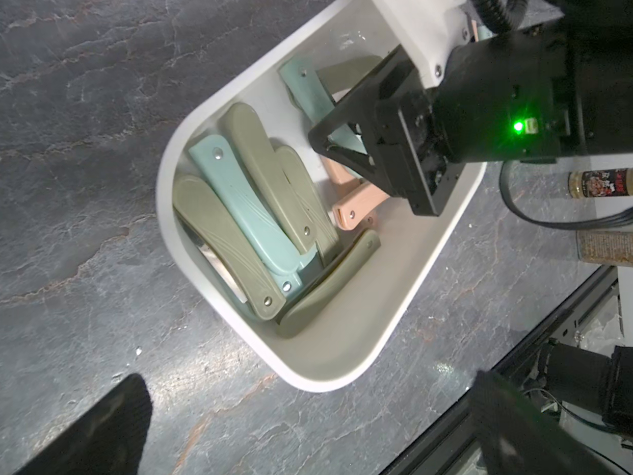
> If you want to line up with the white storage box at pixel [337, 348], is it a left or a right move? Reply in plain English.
Right, as far as I can tell.
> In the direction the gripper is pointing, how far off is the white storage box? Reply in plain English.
I'd say 8.5 centimeters.
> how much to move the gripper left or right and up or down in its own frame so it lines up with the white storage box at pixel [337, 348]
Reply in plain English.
You'd move 1.8 centimeters to the right and 8.6 centimeters down.
